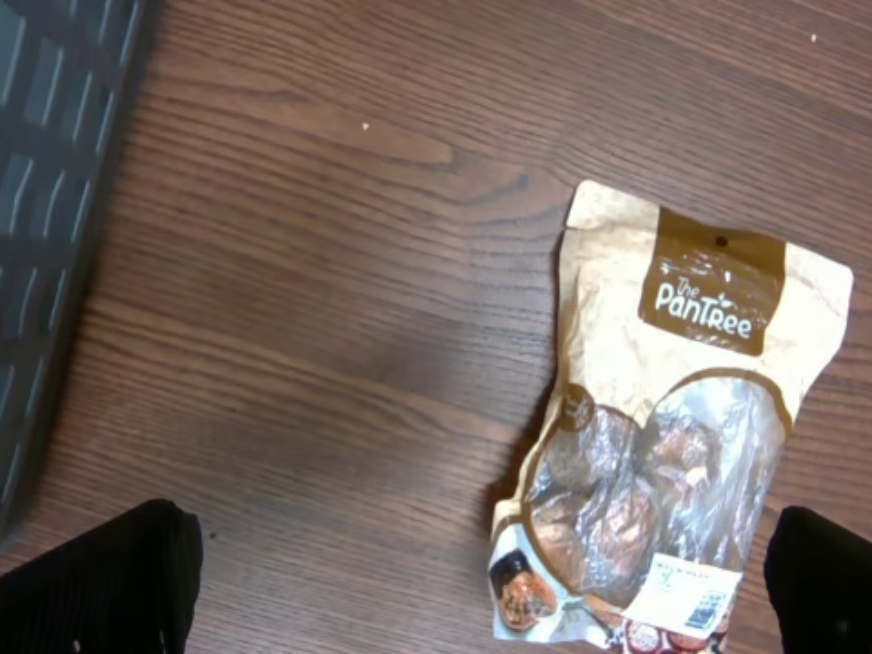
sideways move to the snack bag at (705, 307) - Right 11.6 centimeters.
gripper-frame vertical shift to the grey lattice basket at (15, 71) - Up 6.4 centimeters.
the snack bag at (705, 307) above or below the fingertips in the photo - Above.
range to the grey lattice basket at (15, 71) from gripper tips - 19.0 centimeters.
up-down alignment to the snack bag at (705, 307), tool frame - Down 4.6 centimeters.
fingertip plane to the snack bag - 19.3 centimeters.
